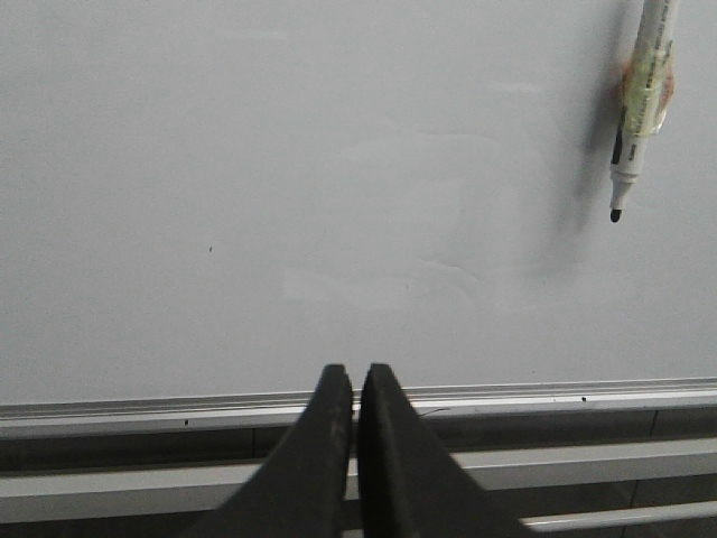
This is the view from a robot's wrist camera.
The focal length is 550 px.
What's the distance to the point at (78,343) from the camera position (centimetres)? 28.7 centimetres from the camera.
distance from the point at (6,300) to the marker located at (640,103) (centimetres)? It comes to 33.3 centimetres.
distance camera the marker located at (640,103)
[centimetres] I'd estimate 28.6 centimetres.
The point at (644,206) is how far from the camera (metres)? Approximately 0.312 metres.
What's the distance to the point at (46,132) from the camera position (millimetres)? 250 millimetres from the camera.
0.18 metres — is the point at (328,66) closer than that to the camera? No
